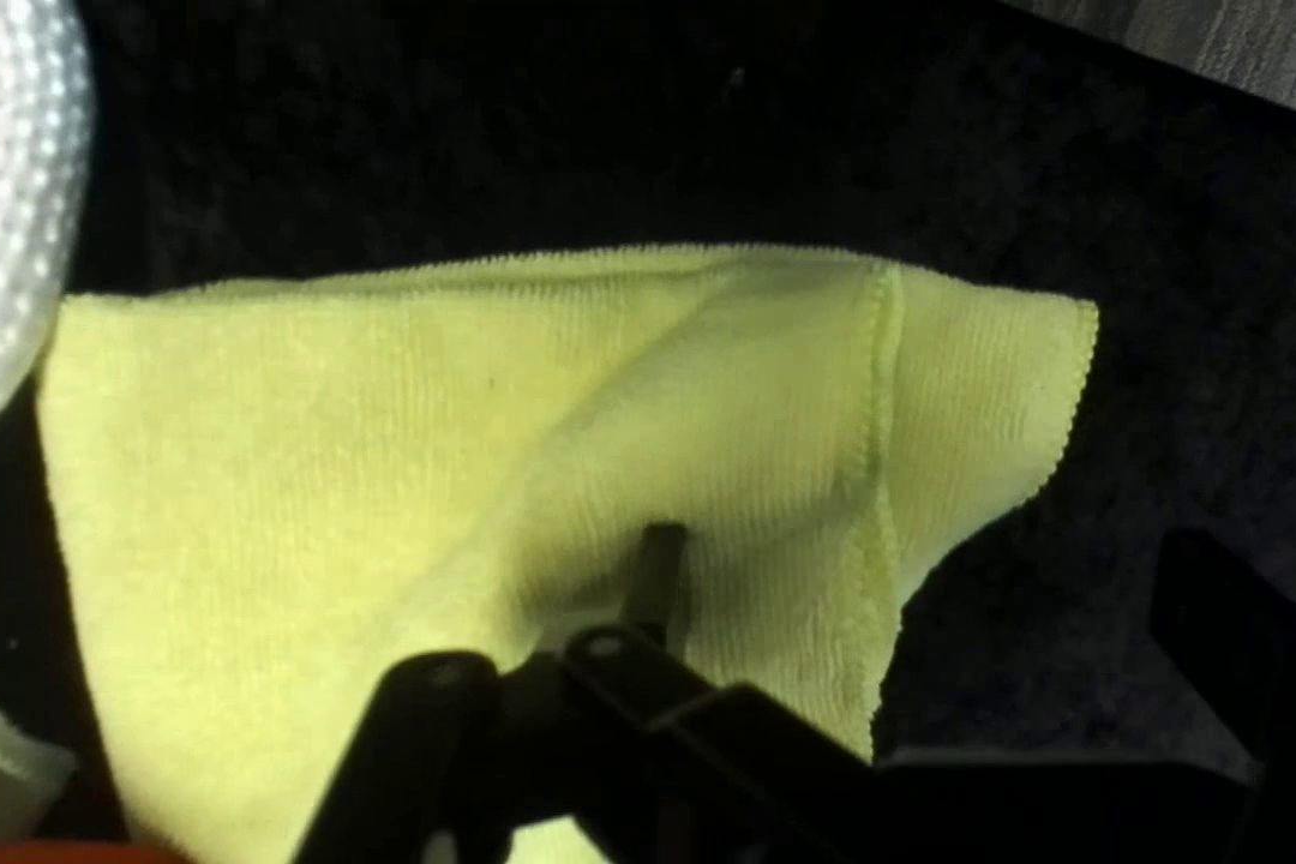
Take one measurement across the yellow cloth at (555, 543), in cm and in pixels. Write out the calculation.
Actual size ≈ 17.9 cm
Edge pixels: (71, 590), (1029, 497)
Apparent size = √((1029 − 71)² + (590 − 497)²) = 963 px
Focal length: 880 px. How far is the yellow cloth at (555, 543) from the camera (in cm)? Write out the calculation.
Depth = focal length × actual size / apparent size = 880 × 17.9 / 963 = 16.4 cm
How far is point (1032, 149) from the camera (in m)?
0.184
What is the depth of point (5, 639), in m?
0.176
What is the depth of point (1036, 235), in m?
0.187
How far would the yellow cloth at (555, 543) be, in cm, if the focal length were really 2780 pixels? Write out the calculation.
Depth = focal length × actual size / apparent size = 2780 × 17.9 / 963 = 51.7 cm
